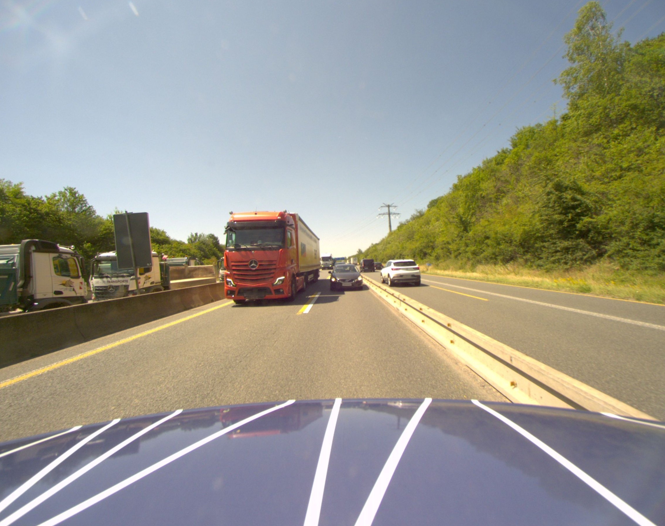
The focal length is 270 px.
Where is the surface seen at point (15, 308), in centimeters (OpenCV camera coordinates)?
(-954, 138, 822)

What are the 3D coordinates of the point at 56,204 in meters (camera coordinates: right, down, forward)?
(-29.99, -6.30, 29.74)

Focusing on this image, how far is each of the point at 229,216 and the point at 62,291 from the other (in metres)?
6.31

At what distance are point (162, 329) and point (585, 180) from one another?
908 inches

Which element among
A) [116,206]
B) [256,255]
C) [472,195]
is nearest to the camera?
[256,255]

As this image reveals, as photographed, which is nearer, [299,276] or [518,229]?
[299,276]

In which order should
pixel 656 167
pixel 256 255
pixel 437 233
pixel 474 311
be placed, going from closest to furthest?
pixel 474 311 < pixel 256 255 < pixel 656 167 < pixel 437 233

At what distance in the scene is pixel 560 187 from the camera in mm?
14498

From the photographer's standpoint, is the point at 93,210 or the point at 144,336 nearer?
the point at 144,336

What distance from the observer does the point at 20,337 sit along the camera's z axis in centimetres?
513

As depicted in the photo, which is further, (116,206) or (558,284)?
(116,206)

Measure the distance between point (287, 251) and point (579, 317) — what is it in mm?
9152

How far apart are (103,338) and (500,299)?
41.3ft

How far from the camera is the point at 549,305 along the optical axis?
8.64m

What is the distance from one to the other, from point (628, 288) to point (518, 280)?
538cm

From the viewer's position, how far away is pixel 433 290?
13.8m

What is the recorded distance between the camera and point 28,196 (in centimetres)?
3177

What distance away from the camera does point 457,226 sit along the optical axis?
2877cm

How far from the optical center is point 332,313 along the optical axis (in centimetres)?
874

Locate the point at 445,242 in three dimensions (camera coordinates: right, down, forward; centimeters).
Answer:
(1367, -248, 3177)

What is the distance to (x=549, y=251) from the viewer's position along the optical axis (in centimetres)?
1573

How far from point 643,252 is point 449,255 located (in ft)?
69.2

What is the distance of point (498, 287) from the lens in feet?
46.0
